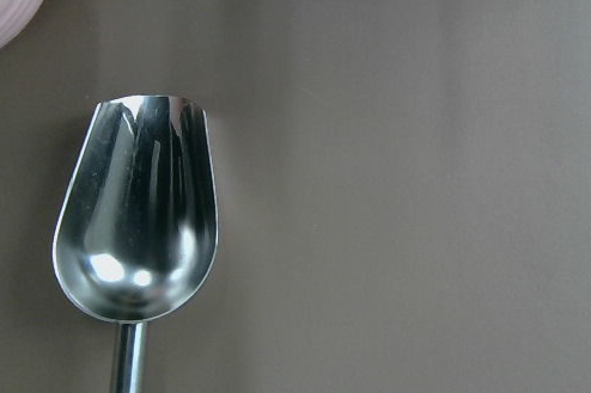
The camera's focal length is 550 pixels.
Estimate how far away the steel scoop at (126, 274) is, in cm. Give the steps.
Real span ≈ 9.0 cm
Edge pixels: (51, 252), (193, 295)
Span in pixels = √((193 - 51)² + (295 - 252)²) = 148 px
Distance = focal length × real span / span in pixels = 550 × 9.0 / 148 = 33.4 cm
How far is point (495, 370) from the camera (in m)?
0.386
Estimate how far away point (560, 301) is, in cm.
39.1
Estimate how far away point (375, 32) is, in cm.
39.1
